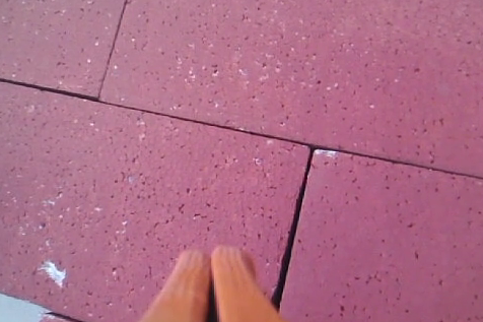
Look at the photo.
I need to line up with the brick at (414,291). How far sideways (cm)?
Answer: Looks like 9.4 centimeters right.
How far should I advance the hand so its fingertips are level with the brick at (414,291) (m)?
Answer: Roughly 0.094 meters.
